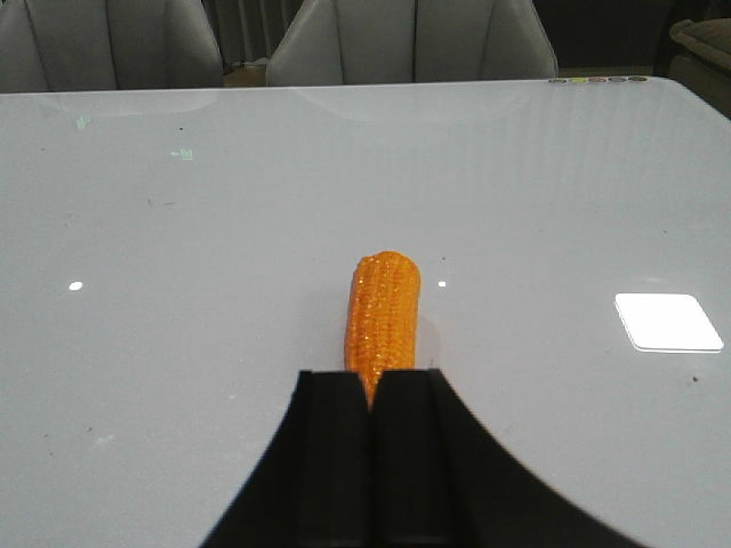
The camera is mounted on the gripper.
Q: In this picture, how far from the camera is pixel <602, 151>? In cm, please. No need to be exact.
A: Depth: 62 centimetres.
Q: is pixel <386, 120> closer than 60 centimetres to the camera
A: nope
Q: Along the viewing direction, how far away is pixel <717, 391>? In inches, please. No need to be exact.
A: I'd estimate 13 inches.
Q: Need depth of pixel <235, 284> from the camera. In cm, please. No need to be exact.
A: That's 43 centimetres.
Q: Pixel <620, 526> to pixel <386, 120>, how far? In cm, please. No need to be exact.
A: Around 57 centimetres.
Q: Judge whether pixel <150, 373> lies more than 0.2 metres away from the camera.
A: yep
